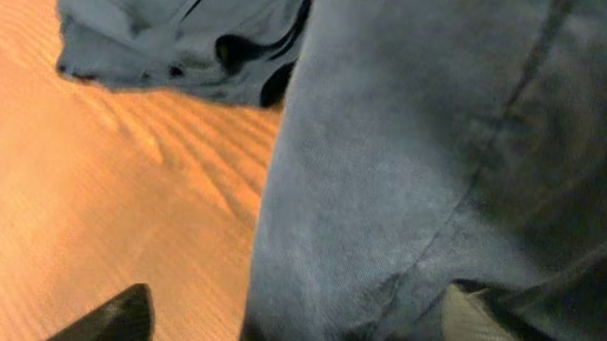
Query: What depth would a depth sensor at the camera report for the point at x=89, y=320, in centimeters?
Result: 7.3 centimetres.
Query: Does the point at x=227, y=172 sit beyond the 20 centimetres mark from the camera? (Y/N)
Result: Y.
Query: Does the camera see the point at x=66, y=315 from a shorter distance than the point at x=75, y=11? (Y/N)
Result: Y.
